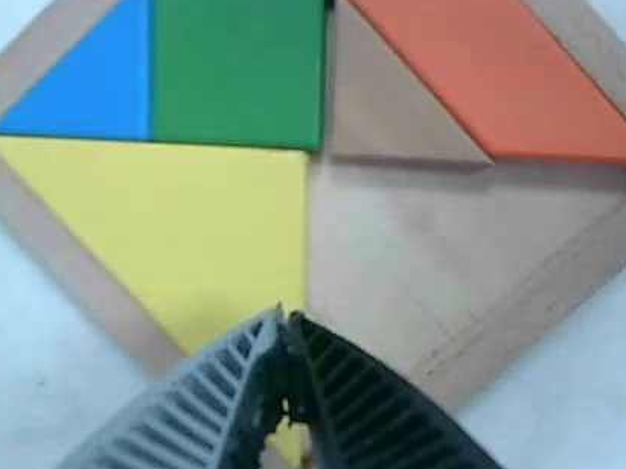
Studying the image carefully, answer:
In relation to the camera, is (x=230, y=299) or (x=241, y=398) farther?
(x=230, y=299)

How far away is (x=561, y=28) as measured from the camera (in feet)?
0.453

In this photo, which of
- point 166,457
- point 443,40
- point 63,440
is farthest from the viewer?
point 63,440

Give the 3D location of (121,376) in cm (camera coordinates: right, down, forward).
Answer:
(-4.4, 3.3, 16.0)

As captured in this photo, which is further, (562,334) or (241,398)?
(562,334)

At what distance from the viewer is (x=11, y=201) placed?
149 millimetres

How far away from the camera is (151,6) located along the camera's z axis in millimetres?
141

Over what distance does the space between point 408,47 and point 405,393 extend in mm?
71

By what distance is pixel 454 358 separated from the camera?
150 mm

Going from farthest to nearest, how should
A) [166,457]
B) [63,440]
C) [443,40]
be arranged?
[63,440] → [443,40] → [166,457]

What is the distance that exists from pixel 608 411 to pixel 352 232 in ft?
0.230

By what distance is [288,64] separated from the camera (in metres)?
0.140

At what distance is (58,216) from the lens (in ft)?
0.488

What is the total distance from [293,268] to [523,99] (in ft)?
0.193

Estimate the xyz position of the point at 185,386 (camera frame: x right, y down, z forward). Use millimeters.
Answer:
(-19, 23, 105)

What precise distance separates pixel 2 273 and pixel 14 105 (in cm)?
4.0

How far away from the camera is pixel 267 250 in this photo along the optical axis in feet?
0.477

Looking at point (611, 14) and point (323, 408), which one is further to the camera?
point (611, 14)

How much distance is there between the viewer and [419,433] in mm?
96

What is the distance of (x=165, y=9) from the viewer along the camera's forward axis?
0.460 ft

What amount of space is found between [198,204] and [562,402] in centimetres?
9.2

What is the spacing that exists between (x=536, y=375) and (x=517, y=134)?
0.055 metres

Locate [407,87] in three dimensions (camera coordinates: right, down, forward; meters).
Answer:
(0.019, -0.030, 0.139)
